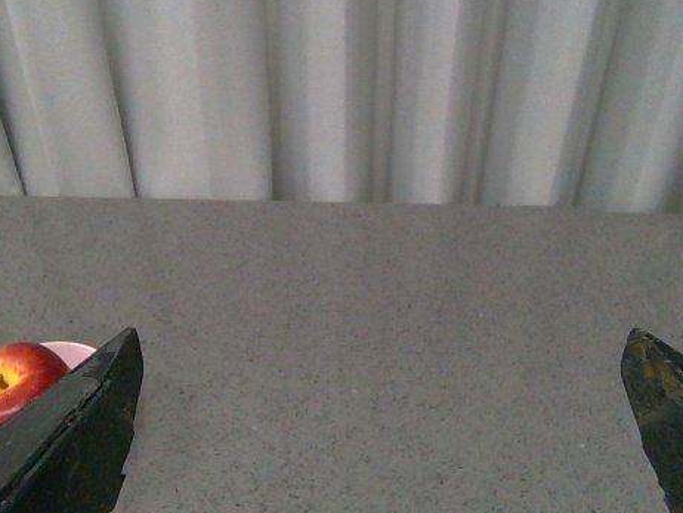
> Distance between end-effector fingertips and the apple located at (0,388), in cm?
33.6cm
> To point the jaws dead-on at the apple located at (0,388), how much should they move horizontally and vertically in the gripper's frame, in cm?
left: 20.3cm and down: 20.1cm
